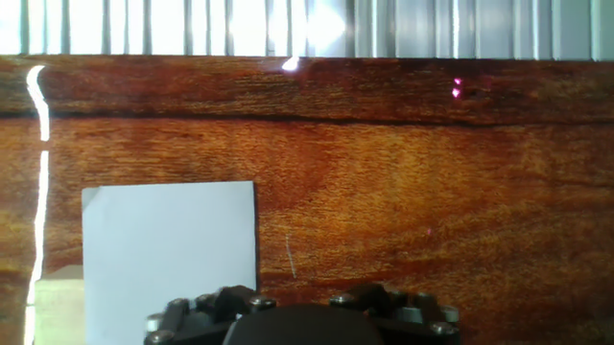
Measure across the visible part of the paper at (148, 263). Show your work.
Real size ≈ 14.9 cm
Opposite edges: (83, 266), (256, 260)
Size in pixels = √((256 - 83)² + (266 - 260)²) = 173 px
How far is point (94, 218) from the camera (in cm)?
37.1
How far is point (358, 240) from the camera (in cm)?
42.5
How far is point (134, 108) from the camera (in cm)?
42.5
